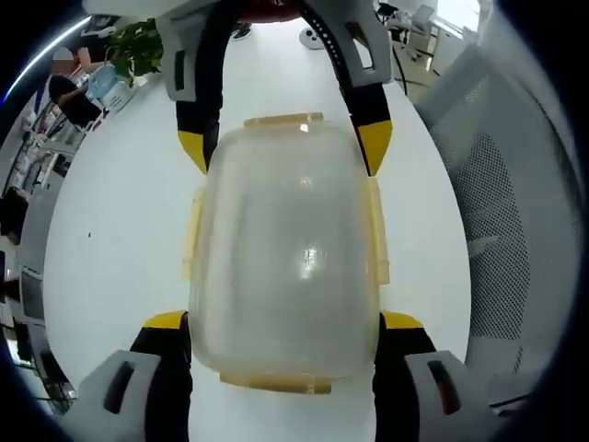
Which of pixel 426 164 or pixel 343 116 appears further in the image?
pixel 343 116

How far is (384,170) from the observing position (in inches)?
7.43

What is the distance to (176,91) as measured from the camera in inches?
3.20

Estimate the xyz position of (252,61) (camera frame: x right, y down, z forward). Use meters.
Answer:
(-0.085, -0.362, 0.319)

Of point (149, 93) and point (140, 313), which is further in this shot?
point (149, 93)

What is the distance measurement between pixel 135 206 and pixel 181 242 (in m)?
0.122

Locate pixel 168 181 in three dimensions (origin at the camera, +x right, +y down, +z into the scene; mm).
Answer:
(-164, -56, 223)

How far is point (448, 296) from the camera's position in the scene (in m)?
0.136

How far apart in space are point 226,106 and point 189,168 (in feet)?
0.411

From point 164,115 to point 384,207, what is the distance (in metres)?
0.423

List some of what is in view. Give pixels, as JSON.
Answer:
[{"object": "white table", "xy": [110, 221]}, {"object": "grey mesh chair", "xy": [506, 212]}, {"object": "clear plastic food container", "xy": [285, 250]}, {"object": "seated person", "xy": [68, 87]}, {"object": "potted plant", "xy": [137, 47]}]

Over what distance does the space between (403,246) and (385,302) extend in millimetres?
55

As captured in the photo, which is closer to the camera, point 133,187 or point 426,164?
point 426,164

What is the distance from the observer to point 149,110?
1.063 ft

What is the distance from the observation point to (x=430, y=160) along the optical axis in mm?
187

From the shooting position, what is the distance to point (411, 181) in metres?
0.181

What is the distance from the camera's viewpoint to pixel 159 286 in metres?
0.176

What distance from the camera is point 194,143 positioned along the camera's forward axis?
0.370ft
